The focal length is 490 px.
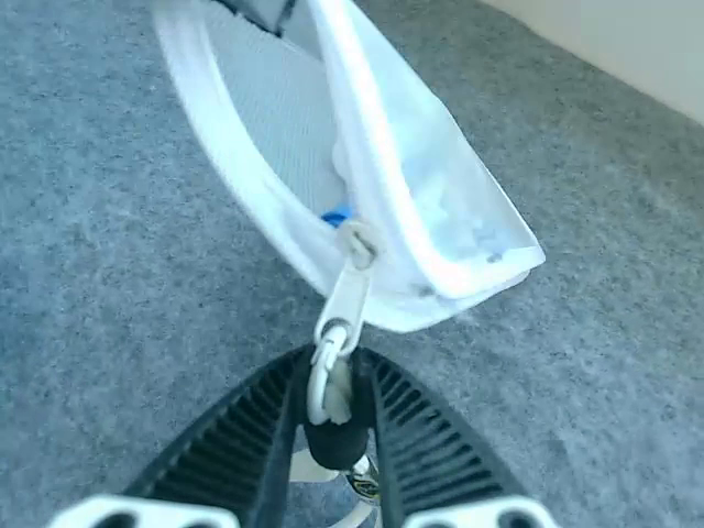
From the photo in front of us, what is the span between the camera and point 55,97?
12.40 inches

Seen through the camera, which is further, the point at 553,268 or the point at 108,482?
the point at 553,268

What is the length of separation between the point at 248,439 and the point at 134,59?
34.6cm

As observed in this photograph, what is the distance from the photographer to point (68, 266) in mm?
242

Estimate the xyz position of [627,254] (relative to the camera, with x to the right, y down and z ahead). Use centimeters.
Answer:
(15.9, -0.6, 30.2)

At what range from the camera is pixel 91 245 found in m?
0.252

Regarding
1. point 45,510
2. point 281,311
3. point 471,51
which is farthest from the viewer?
point 471,51

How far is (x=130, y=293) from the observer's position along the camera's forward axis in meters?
0.238

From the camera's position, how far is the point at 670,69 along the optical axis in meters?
0.417

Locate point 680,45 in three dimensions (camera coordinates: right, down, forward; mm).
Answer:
(257, -178, 403)

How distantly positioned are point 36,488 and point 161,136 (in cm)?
20.3

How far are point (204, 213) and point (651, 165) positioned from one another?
0.317 meters

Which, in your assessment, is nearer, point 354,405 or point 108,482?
point 354,405

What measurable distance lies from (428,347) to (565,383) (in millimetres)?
68

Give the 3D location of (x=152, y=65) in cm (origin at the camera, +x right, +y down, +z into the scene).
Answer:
(-15.0, -14.0, 35.1)

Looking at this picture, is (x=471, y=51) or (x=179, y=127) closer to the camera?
(x=179, y=127)

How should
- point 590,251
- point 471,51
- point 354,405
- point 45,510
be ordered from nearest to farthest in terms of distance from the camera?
1. point 354,405
2. point 45,510
3. point 590,251
4. point 471,51

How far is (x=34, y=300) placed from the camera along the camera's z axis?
9.01 inches

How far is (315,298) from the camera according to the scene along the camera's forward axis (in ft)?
0.823

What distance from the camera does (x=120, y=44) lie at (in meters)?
0.362

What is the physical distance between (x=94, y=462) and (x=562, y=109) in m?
0.387

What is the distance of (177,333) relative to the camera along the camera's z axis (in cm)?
22.9

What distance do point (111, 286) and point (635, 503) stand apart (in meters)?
0.254
